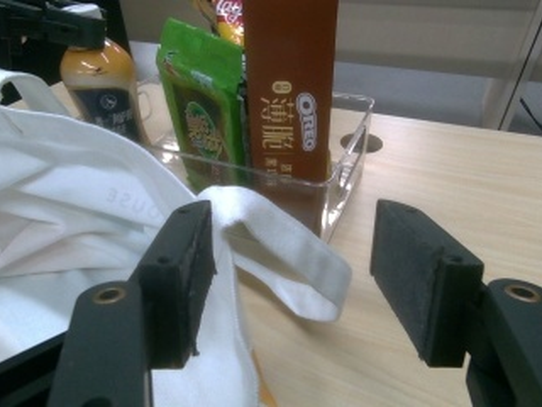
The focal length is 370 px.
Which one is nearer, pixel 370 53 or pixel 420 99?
pixel 370 53

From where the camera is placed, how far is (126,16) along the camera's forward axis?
178.0cm

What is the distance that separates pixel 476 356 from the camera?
0.070 metres

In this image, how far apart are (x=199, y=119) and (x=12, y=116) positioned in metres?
0.127

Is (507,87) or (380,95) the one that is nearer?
(507,87)

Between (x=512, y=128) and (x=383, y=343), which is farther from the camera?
(x=512, y=128)

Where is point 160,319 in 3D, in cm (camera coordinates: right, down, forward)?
(-2.1, 2.2, 7.0)

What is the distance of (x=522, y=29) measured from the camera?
123.7 centimetres

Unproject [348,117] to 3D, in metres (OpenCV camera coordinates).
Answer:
(0.082, -0.091, 0.396)

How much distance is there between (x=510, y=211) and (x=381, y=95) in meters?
1.796

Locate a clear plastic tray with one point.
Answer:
(346, 170)

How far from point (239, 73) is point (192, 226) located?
174 mm

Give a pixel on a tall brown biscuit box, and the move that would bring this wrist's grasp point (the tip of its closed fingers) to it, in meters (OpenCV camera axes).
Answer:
[290, 83], offset (0.006, -0.080, 0.115)

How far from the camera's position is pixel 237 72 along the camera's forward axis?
234 mm

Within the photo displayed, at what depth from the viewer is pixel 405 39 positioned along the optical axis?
138.8 centimetres

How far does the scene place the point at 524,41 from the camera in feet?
4.086

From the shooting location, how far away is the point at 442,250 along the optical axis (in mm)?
74

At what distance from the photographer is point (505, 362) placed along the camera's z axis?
0.057m

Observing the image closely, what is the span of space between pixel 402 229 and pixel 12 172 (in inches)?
11.16
